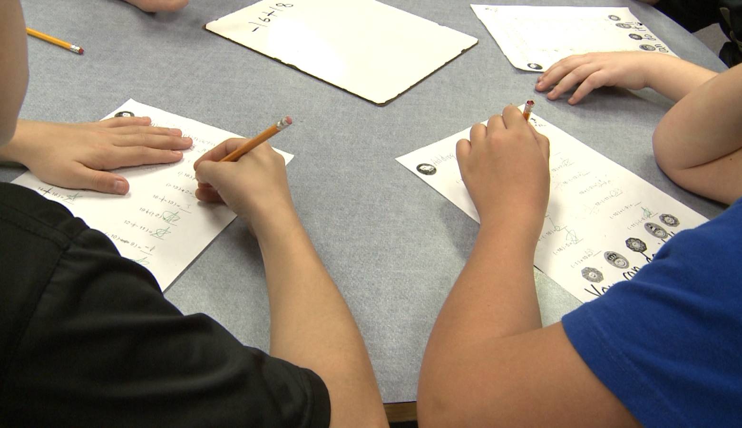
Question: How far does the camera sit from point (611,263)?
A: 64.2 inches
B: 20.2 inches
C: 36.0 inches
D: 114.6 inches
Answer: B

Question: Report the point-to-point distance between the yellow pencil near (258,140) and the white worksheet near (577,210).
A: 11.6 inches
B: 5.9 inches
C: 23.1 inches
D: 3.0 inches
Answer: A

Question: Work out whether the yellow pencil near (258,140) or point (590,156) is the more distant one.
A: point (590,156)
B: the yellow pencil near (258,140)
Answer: A

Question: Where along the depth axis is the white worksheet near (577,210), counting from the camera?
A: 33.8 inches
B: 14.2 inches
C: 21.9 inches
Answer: C

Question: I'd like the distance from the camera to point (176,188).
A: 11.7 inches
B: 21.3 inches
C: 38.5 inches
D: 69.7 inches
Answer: B

